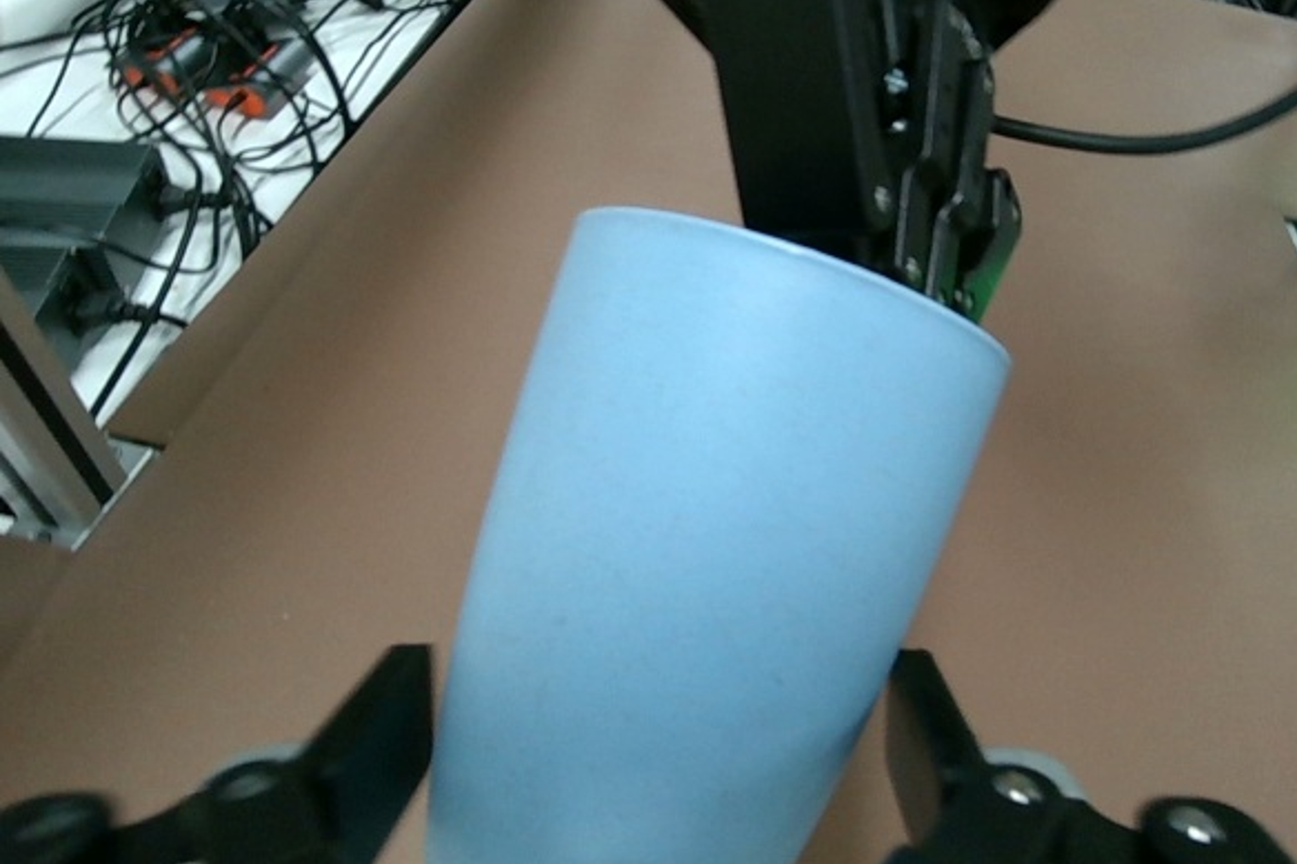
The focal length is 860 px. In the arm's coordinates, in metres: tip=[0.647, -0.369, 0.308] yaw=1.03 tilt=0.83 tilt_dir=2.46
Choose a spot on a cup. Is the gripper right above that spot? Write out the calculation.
Cup: at (711, 558)
Going straight down, the gripper lands at: (663, 670)
Gap right in the picture ≈ 0.002 m
Gap up in the picture ≈ -0.003 m
Picture right, in the arm's axes = (cos(yaw), sin(yaw)) = (cos(1.03), sin(1.03)) = (0.515, 0.857)
Picture up, in the arm's axes = (-sin(yaw), cos(yaw)) = (-0.857, 0.515)
Move = gap right × picture right + gap up × picture up = 0.002 × (0.515, 0.857) + (-0.003) × (-0.857, 0.515) = (0.004, 0.000) m
New position = tip + move = (0.647, -0.369) + (0.004, 0.000) = (0.651, -0.369) m
Distance to move = √(0.004² + 0.000²) = 0.004 m
Lined up (within 0.02 m)? 0.004 < 0.02, so yes
